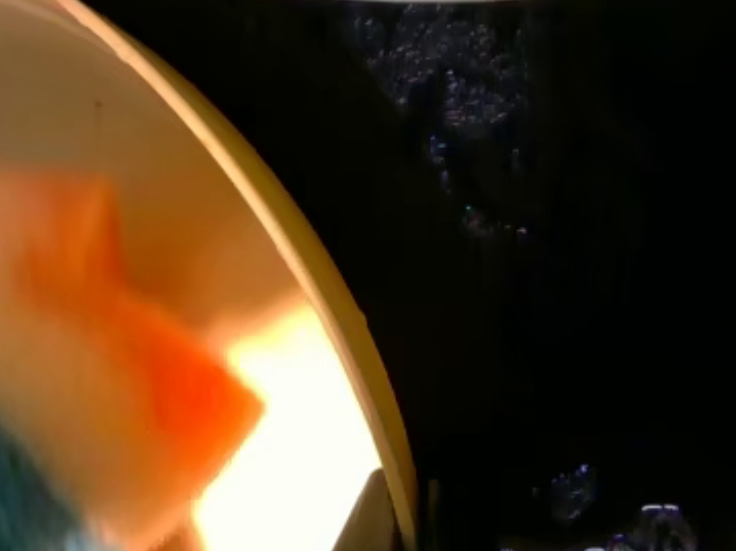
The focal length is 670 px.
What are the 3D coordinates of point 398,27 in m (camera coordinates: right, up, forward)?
(0.004, 0.032, 0.085)

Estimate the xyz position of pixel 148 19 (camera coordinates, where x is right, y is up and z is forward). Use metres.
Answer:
(-0.032, 0.038, 0.100)

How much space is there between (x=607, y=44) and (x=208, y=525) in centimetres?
9.8

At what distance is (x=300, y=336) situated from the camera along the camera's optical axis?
3.87 inches

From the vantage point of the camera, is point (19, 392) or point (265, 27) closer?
point (19, 392)

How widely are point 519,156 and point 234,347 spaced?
0.052m

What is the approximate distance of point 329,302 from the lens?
0.092 metres

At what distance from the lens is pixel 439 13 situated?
0.269 ft

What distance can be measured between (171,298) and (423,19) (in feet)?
0.186

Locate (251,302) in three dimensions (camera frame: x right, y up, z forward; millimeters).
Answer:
(-17, -4, 100)

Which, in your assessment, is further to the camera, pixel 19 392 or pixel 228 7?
pixel 228 7

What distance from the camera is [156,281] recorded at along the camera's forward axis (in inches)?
4.16

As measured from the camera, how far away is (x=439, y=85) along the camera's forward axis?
3.37 inches

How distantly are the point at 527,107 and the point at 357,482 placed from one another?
5.9cm

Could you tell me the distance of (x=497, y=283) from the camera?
89 millimetres

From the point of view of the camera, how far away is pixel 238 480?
11.1 cm

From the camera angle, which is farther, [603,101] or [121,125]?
[121,125]

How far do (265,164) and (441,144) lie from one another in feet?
0.087

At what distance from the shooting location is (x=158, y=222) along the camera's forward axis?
104mm

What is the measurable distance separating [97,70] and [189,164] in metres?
0.021

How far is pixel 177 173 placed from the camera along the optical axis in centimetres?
10.2
